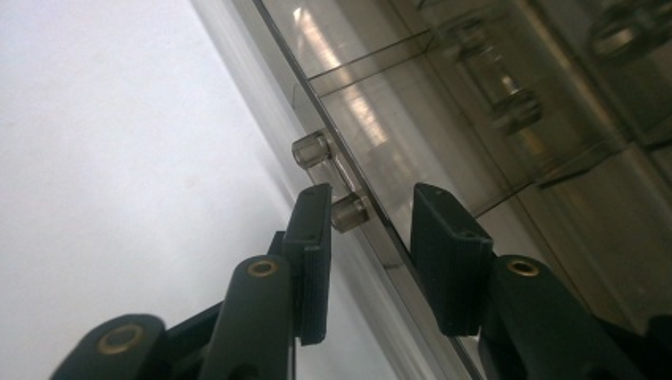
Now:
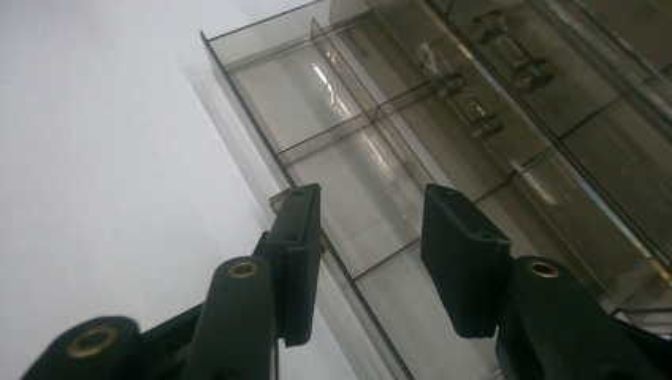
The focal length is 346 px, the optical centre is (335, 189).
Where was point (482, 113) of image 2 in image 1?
[512, 90]
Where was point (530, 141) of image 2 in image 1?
[587, 145]
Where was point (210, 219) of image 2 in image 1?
[92, 226]
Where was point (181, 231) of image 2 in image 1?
[46, 245]
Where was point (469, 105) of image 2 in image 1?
[492, 74]
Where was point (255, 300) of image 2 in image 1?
on the gripper
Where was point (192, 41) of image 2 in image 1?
out of view
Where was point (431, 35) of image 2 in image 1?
out of view
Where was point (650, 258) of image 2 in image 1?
out of view
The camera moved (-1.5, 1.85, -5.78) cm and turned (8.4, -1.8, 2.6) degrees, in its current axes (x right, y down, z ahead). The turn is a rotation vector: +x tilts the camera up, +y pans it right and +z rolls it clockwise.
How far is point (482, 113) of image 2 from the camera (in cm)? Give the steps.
Same point in image 1: (512, 90)
Lens distortion: small
Corrected for the turn = (512, 90) rotated by (-8.4, 1.8, -2.6) degrees = (516, 134)
Shift in x = 516 - 482 = 34 px
Pixels from centre = 516 - 335 = 181 px
Depth = (focal length * move right - pixels from centre * move ahead) / shift = (346 * (-1.5) - 181 * (-5.78)) / 34 = (-519 - (-1046.18)) / 34 = 527.18 / 34 = 15.5 cm
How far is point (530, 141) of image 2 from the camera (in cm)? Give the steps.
Same point in image 1: (587, 145)
Lens distortion: small
Corrected for the turn = (587, 145) rotated by (-8.4, 1.8, -2.6) degrees = (600, 184)
Shift in x = 600 - 530 = 70 px
Pixels from centre = 600 - 335 = 265 px
Depth = (focal length * move right - pixels from centre * move ahead) / shift = (346 * (-1.5) - 265 * (-5.78)) / 70 = (-519 - (-1531.7)) / 70 = 1012.7 / 70 = 14.5 cm
